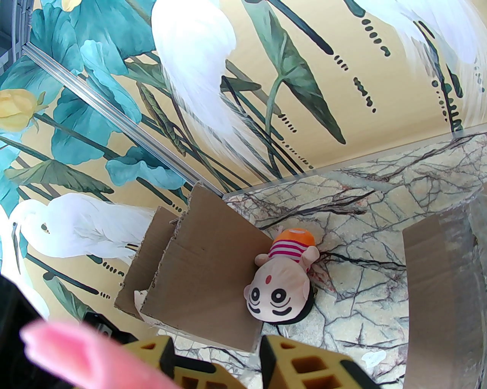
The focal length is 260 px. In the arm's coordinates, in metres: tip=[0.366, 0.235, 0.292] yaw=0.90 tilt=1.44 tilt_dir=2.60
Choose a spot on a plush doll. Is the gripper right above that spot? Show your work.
Plush doll: pixel (279, 285)
Spot straight below the gripper: (381, 361)
Error right in the image ~ -0.093 m
Error up in the image ~ 0.153 m
Image right, in the arm's axes = (cos(yaw), sin(yaw)) = (cos(0.90), sin(0.90)) = (0.622, 0.783)
Image up, in the arm's axes = (-sin(yaw), cos(yaw)) = (-0.783, 0.622)
Move = error right * image right + error up * image up = -0.093 * (0.622, 0.783) + 0.153 * (-0.783, 0.622) = (-0.178, 0.022) m
Target = tip + move = (0.366, 0.235) + (-0.178, 0.022) = (0.188, 0.257) m
Distance to move = sqrt((-0.178)**2 + 0.022**2) = 0.179 m
Lined up (within 0.02 m)? 0.179 >= 0.02, so no
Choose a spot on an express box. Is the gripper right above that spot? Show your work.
Express box: pixel (201, 262)
Spot straight below the gripper: (381, 361)
Error right in the image ~ -0.172 m
Error up in the image ~ 0.196 m
Image right, in the arm's axes = (cos(yaw), sin(yaw)) = (cos(0.90), sin(0.90)) = (0.622, 0.783)
Image up, in the arm's axes = (-sin(yaw), cos(yaw)) = (-0.783, 0.622)
Move = error right * image right + error up * image up = -0.172 * (0.622, 0.783) + 0.196 * (-0.783, 0.622) = (-0.260, -0.013) m
Target = tip + move = (0.366, 0.235) + (-0.260, -0.013) = (0.106, 0.222) m
Distance to move = sqrt((-0.260)**2 + (-0.013)**2) = 0.260 m
Lined up (within 0.02 m)? 0.260 >= 0.02, so no
